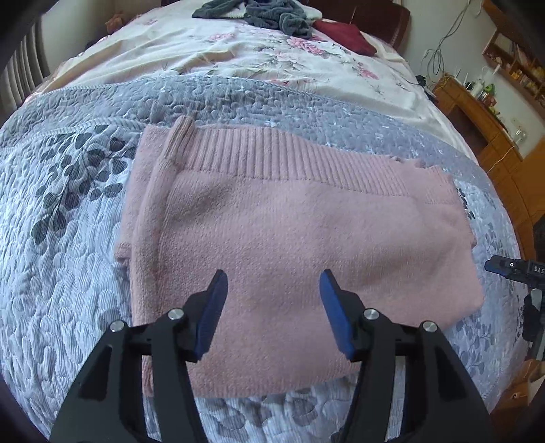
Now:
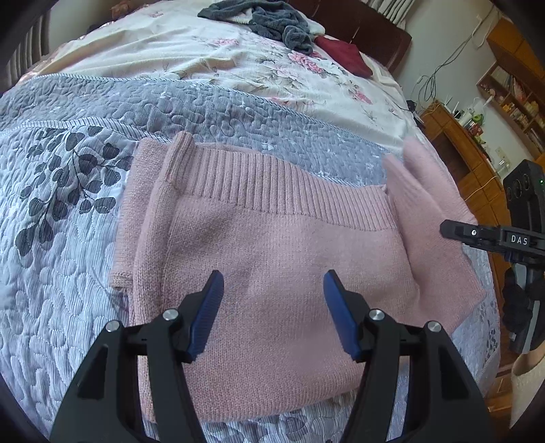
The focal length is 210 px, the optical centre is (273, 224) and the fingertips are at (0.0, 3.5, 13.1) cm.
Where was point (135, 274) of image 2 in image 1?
[133, 242]
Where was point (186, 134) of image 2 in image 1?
[186, 117]
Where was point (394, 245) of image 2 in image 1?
[411, 210]
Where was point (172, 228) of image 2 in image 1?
[170, 198]
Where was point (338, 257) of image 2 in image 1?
[349, 218]
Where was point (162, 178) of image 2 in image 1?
[162, 156]
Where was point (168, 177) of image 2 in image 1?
[168, 154]
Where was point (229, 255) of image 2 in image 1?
[229, 220]
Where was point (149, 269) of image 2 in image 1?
[146, 236]
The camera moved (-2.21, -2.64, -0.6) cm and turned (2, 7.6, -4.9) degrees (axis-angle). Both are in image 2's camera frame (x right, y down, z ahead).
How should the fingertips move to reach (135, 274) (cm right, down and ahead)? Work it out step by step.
Match in image 1: (133, 242)
Lens distortion: large, but it mostly cancels out here
Corrected for the turn = (133, 242) rotated by (-2, -7.6, 4.9) degrees = (87, 237)
Parallax in x = 87 − 135 = -48 px
Pixels from centre = 87 − 273 = -186 px
Depth = (focal length × move right − pixels from centre × move ahead) / parallax = (210 × (-2.21) − (-186) × (-0.6)) / (-48) = (-464.1 − 111.6) / (-48) = -575.7 / (-48) = 12.0 cm
Right of the camera ≈ -9.6 cm
Down from the camera ≈ 3.5 cm
From the fingertips = (right, down, depth) − fingertips = (-9.6, 3.5, 12.0) − (0.0, 3.5, 13.1) = (-9.6, 0.0, -1.1) cm
Would the fingertips close on that exact spot? no
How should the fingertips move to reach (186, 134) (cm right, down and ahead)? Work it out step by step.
Match in image 1: (186, 117)
Lens distortion: too large to triangulate
Depth by eye ≈ 19.5 cm
Right of the camera ≈ -9.3 cm
Down from the camera ≈ -9.6 cm
From the fingertips = (right, down, depth) − fingertips = (-9.3, -9.6, 19.5) − (0.0, 3.5, 13.1) = (-9.3, -13.1, 6.4) cm
Would the fingertips close on that exact spot? no
